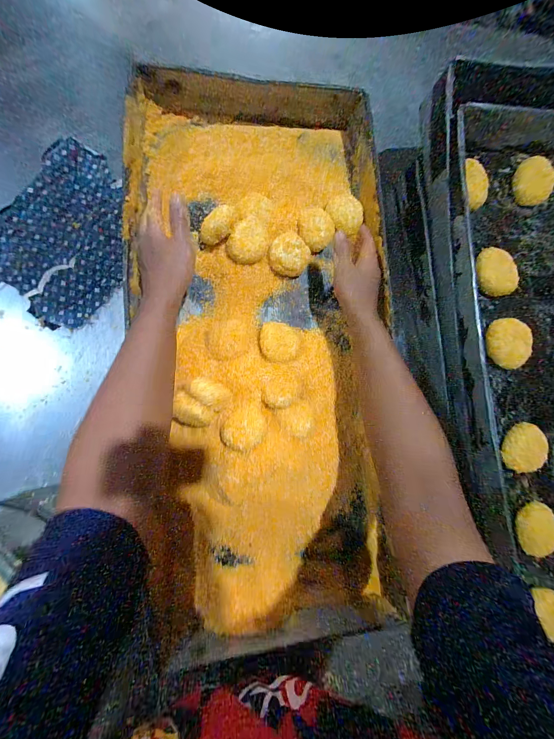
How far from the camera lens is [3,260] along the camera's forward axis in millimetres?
397

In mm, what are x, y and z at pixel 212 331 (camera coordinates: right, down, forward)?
(-99, -58, 407)

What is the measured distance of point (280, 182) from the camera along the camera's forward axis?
449mm

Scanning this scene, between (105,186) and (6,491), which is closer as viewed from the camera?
(6,491)

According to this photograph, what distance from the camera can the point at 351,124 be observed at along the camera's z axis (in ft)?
1.56

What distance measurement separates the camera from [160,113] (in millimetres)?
429

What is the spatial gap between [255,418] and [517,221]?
54.2 cm

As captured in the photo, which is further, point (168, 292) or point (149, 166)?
point (149, 166)

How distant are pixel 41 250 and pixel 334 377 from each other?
0.49 m

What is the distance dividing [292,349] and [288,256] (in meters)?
0.15

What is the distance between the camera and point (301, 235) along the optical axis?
0.44m

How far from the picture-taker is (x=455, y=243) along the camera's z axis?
377mm

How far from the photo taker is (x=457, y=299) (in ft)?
1.26

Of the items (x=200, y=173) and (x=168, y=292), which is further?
(x=200, y=173)

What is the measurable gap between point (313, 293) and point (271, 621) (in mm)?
513

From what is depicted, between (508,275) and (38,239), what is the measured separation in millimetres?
711

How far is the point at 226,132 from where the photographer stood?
0.46 metres

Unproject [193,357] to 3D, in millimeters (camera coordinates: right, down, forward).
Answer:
(-125, -18, 401)

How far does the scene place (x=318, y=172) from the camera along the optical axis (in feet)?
1.56

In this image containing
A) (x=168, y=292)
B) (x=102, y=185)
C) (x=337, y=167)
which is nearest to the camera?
(x=168, y=292)

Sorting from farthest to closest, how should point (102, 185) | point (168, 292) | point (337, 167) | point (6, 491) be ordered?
point (337, 167)
point (102, 185)
point (6, 491)
point (168, 292)

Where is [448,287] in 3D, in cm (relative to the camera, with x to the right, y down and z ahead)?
(25.6, -12.2, 39.9)

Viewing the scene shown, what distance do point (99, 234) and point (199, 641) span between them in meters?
0.61
